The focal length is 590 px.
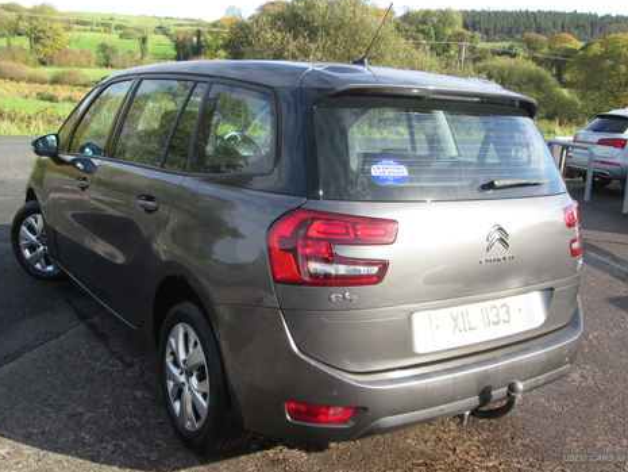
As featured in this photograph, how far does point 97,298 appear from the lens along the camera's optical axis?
3.92m

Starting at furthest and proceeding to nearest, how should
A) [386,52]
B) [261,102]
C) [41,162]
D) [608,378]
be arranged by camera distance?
[386,52] > [41,162] > [608,378] > [261,102]

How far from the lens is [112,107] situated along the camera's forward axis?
398cm

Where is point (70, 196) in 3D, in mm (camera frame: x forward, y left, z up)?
(4173, 1700, 275)

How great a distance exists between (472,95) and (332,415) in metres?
1.58

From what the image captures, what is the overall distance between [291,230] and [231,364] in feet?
2.13

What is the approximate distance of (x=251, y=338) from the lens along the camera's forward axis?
2.39m

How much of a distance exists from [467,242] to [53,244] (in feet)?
11.2

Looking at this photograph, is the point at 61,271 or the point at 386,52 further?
the point at 386,52

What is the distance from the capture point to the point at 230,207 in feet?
8.43

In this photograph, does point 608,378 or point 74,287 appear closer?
point 608,378

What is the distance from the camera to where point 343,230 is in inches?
88.0

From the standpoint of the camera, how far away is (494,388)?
255 cm

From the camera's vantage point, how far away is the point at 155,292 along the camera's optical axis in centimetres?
310

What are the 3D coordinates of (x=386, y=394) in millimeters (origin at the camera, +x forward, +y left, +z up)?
(2279, -279, -604)

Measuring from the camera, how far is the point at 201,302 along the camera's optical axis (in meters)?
2.71

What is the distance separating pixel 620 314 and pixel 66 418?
14.7 feet

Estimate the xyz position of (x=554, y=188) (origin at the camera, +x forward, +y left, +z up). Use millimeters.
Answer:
(2910, -1188, 234)

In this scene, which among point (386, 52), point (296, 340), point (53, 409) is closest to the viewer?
point (296, 340)

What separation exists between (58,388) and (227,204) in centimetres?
167

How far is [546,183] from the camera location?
288cm

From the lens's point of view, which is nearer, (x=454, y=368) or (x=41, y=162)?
(x=454, y=368)

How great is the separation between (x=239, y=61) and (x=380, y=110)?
3.14 ft
